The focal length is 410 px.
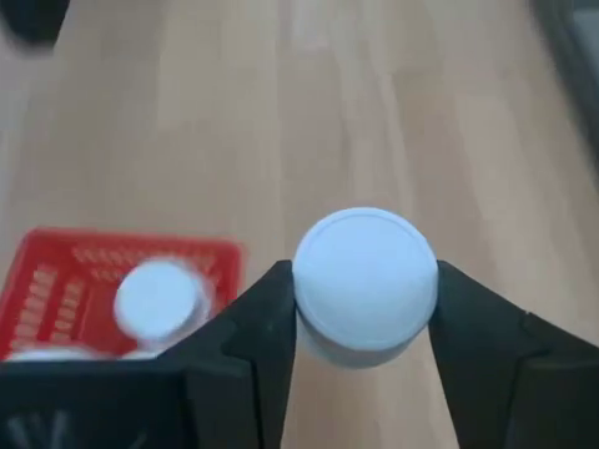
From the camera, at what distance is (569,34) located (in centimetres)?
33.2

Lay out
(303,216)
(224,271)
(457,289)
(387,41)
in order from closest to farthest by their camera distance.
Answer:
(457,289) < (224,271) < (303,216) < (387,41)

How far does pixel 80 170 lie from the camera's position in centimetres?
29.0

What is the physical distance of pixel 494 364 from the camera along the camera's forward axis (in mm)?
65

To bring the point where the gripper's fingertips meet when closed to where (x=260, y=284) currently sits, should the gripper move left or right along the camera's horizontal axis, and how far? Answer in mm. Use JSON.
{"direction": "left", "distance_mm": 24}

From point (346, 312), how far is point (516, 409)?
4.0 cm

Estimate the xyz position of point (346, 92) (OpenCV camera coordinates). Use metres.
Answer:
(0.038, -0.105, 0.322)

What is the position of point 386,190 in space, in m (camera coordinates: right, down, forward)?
(0.062, -0.025, 0.288)

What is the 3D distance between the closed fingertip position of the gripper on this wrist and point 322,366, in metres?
0.144

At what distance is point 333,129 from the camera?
308mm

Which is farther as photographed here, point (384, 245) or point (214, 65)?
point (214, 65)

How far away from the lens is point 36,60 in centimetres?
32.9

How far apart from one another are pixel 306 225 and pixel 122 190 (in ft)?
0.423

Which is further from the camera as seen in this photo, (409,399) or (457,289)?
(409,399)

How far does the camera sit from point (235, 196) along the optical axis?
284mm

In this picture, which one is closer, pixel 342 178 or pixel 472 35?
pixel 342 178

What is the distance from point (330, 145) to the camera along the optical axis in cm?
30.3

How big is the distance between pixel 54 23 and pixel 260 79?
18.9 centimetres

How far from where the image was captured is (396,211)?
281mm

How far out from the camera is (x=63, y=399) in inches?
1.36

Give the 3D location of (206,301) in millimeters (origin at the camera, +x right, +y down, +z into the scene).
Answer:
(-43, 36, 191)

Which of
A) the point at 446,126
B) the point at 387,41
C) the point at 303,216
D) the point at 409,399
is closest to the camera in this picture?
the point at 409,399

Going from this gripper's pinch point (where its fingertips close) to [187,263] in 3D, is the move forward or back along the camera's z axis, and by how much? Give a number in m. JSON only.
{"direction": "forward", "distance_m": 0.106}

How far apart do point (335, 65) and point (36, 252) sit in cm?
25.1

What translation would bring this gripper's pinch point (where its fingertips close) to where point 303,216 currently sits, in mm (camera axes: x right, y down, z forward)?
(-12, -24, 170)

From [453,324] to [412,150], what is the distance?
24.1cm

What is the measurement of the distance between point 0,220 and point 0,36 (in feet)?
0.557
